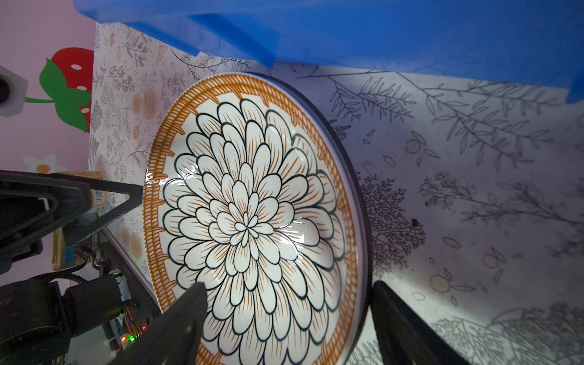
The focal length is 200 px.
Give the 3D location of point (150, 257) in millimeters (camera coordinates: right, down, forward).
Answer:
(-132, 71, 195)

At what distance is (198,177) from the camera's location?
0.194 m

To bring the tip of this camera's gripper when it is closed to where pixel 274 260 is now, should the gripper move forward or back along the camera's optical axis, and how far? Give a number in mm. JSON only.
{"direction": "forward", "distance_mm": 60}

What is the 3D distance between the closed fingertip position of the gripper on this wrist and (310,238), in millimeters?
47

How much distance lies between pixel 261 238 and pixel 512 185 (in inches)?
5.84

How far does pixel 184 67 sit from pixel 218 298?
0.766 feet

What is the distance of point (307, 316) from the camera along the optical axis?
0.130 metres

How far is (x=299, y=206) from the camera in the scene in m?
0.142

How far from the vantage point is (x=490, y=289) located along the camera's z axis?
0.334 feet

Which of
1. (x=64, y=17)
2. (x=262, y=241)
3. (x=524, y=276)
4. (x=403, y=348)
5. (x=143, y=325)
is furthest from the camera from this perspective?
(x=64, y=17)

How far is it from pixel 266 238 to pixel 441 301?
0.370 ft

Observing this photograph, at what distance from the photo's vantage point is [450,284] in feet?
0.362

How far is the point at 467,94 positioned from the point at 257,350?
198mm

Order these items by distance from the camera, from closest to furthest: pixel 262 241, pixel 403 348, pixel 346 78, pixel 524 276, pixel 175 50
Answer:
pixel 403 348, pixel 524 276, pixel 346 78, pixel 262 241, pixel 175 50

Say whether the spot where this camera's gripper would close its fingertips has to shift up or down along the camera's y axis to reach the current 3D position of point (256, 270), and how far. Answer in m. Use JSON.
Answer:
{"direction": "down", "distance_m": 0.019}

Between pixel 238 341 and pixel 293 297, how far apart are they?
0.061m

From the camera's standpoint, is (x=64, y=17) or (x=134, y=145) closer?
(x=134, y=145)

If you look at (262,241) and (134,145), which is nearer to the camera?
(262,241)

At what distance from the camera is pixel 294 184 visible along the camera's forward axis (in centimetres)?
14.4

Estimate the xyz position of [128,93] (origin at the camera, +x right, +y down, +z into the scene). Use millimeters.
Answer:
(-249, -123, 319)

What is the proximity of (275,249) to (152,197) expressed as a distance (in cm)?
13.1

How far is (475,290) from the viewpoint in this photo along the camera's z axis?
0.105 metres

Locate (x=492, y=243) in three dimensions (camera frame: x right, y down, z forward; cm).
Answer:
(10.0, 3.0, 10.1)

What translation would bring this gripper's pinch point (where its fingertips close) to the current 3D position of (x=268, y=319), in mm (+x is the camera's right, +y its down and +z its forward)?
(-15, 49, 59)

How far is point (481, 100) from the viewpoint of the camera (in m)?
0.102

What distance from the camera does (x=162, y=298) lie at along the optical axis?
7.28 inches

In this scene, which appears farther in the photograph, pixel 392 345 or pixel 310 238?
pixel 310 238
